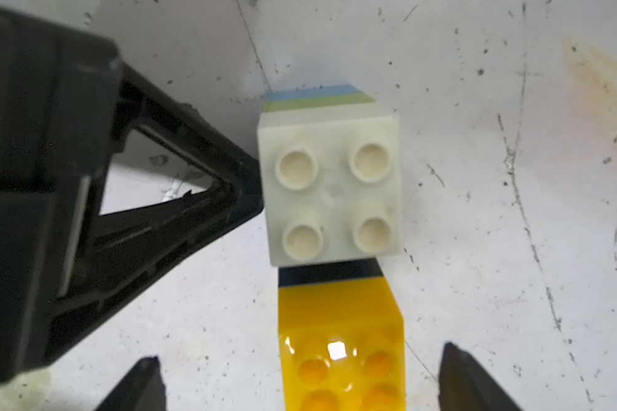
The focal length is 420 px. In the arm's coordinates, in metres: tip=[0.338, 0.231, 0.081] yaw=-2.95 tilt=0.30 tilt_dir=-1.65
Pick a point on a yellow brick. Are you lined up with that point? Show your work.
Yellow brick: at (344, 396)
Going straight down, the gripper lands at: (299, 360)
Error right in the image ≈ 0.011 m
Error up in the image ≈ -0.009 m
Image right, in the arm's axes = (cos(yaw), sin(yaw)) = (cos(-2.95), sin(-2.95)) = (-0.982, -0.190)
Image up, in the arm's axes = (-sin(yaw), cos(yaw)) = (0.190, -0.982)
Move = error right × image right + error up × image up = 0.011 × (-0.982, -0.190) + (-0.009) × (0.190, -0.982) = (-0.013, 0.007) m
Target = tip + move = (0.338, 0.231) + (-0.013, 0.007) = (0.325, 0.238) m
Length of the move = √((-0.013)² + 0.007²) = 0.015 m
Lined up (within 0.02 m)? 0.015 < 0.02, so yes
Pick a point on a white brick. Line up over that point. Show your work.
White brick: at (332, 190)
Going straight down, the gripper lands at: (299, 360)
Error right in the image ≈ 0.007 m
Error up in the image ≈ 0.040 m
Image right, in the arm's axes = (cos(yaw), sin(yaw)) = (cos(-2.95), sin(-2.95)) = (-0.982, -0.190)
Image up, in the arm's axes = (-sin(yaw), cos(yaw)) = (0.190, -0.982)
Move = error right × image right + error up × image up = 0.007 × (-0.982, -0.190) + 0.040 × (0.190, -0.982) = (0.001, -0.041) m
Target = tip + move = (0.338, 0.231) + (0.001, -0.041) = (0.339, 0.190) m
Length of the move = √(0.001² + (-0.041)²) = 0.041 m
Lined up before the move (within 0.02 m)? 0.041 ≥ 0.02, so no
